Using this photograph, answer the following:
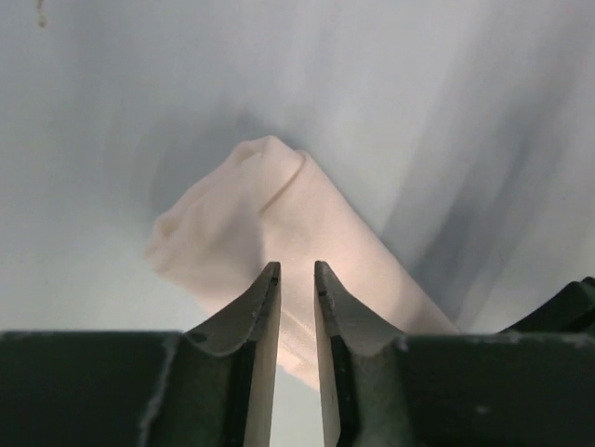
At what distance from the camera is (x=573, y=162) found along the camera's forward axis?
227 millimetres

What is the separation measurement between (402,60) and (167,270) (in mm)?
141

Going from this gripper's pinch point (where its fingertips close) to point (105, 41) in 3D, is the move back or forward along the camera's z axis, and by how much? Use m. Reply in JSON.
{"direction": "back", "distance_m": 0.020}

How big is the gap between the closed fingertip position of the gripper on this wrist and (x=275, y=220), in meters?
0.03

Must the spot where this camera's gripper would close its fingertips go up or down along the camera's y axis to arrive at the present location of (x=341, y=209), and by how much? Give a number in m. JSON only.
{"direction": "up", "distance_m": 0.026}

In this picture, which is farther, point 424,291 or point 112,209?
point 424,291

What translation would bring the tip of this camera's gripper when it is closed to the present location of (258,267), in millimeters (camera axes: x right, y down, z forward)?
(-18, 2, 20)

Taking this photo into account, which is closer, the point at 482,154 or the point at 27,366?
the point at 27,366

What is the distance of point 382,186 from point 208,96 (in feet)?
0.32

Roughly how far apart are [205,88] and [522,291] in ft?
0.83

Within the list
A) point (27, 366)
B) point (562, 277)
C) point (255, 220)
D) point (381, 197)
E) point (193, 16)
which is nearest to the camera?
point (27, 366)

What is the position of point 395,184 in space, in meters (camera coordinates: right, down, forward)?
(0.050, -0.022, 0.192)

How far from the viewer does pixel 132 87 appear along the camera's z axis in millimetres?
138

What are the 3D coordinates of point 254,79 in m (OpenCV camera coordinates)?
(-0.019, -0.061, 0.150)

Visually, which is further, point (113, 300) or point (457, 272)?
point (457, 272)

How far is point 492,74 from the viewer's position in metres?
0.18

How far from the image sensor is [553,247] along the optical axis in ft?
0.83

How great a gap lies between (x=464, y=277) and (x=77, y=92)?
0.23 meters

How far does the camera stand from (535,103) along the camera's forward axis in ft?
0.65

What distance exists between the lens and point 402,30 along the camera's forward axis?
0.527 ft

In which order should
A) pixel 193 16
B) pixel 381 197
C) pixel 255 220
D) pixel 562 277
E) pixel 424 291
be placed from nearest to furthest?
pixel 193 16 < pixel 255 220 < pixel 381 197 < pixel 424 291 < pixel 562 277

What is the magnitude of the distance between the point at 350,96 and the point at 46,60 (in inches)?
4.66

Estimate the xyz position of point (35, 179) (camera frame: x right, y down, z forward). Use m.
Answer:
(-0.103, -0.018, 0.140)

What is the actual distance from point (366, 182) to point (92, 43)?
0.426ft

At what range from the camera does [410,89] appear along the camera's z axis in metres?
0.17

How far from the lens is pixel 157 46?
0.443 feet

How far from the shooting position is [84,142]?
14.0 centimetres
